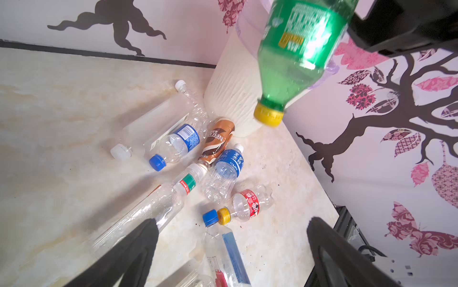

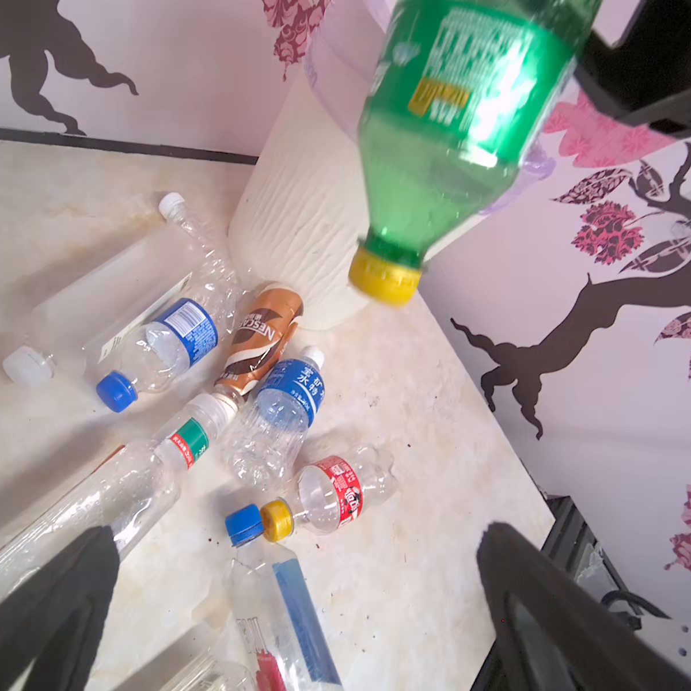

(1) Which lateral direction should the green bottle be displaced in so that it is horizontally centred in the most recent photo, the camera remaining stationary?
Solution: left
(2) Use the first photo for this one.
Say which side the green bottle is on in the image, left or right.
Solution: right
